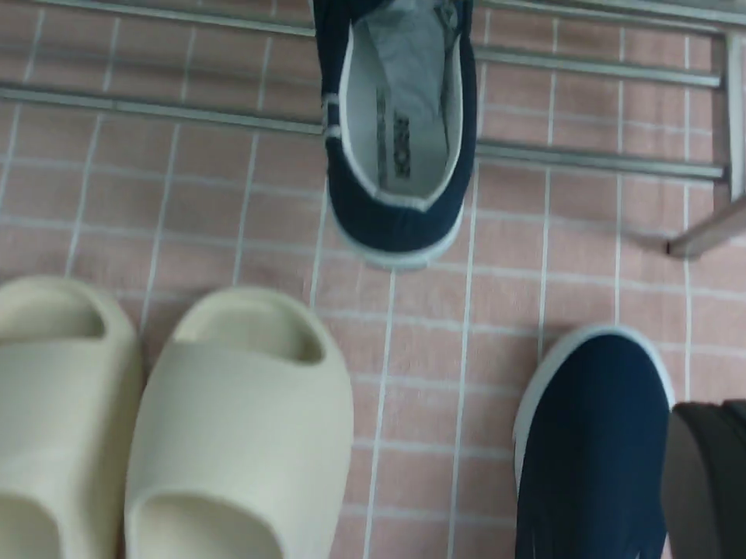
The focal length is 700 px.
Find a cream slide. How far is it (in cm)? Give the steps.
Location: (242, 433)
Edge pixels: (137, 423), (352, 423)
Size in pixels = 352 - 137 = 215 px
Real size ~ 11.4 cm
Depth = focal length * real size / size in pixels = 700 * 11.4 / 215 = 37.1 cm
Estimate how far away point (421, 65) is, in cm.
34.9
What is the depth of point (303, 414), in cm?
36.7
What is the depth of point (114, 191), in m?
0.436
